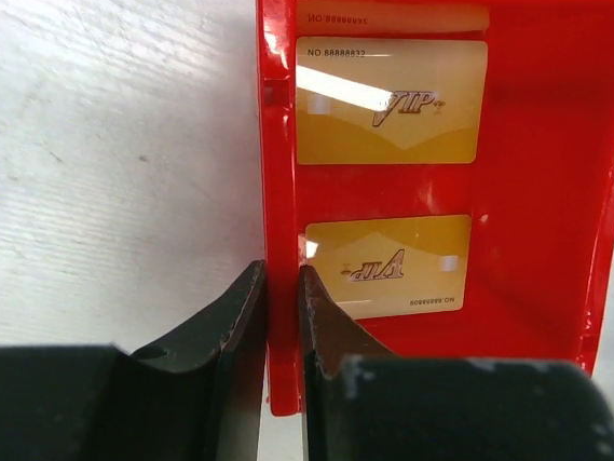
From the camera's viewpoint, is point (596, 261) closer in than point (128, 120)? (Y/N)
Y
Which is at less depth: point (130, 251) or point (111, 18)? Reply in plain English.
Point (111, 18), I think.
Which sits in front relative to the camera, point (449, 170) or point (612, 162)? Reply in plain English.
Point (612, 162), it seems.
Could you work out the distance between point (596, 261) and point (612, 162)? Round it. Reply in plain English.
Around 3 cm.
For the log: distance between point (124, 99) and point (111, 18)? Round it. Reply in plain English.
Somewhere around 3 cm.
